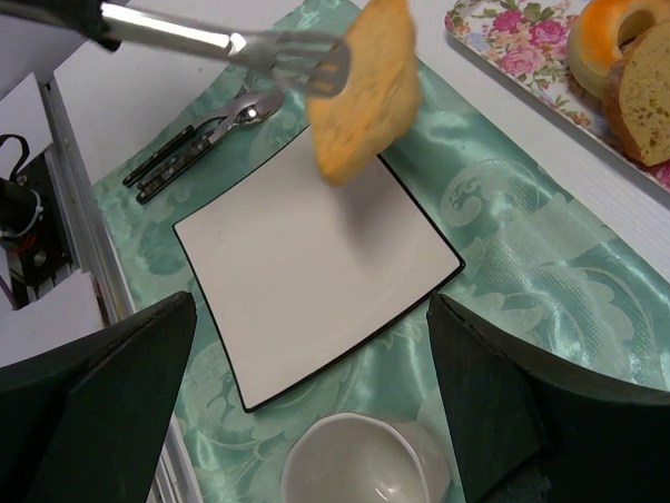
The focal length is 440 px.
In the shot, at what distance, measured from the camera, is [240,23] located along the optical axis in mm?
556

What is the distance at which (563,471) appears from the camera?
71 millimetres

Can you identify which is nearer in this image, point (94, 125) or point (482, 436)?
point (482, 436)

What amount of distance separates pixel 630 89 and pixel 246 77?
38.8cm

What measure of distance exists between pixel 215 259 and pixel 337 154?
19.5cm

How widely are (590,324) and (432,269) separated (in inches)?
4.51

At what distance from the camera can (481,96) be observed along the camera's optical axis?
394mm

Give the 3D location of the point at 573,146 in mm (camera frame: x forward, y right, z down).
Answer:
(349, 191, -84)

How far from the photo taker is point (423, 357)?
0.336 m

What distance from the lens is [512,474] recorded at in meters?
0.088

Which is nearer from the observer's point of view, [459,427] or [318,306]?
[459,427]

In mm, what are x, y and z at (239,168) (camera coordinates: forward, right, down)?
(474, -104, -90)

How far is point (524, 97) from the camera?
1.242 feet

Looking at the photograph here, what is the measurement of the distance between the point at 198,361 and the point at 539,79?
1.305 ft

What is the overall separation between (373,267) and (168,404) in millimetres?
260

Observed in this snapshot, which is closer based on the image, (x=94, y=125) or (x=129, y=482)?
(x=129, y=482)

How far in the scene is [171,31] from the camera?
0.915ft

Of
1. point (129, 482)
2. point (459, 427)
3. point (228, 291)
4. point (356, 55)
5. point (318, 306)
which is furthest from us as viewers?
point (228, 291)

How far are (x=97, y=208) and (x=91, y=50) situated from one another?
30.9cm

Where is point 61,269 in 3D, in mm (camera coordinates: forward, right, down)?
(533, -340, 23)

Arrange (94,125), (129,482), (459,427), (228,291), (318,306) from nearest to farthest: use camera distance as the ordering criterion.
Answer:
1. (129,482)
2. (459,427)
3. (318,306)
4. (228,291)
5. (94,125)

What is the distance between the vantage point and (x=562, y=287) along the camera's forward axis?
0.314m

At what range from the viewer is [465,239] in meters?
0.354
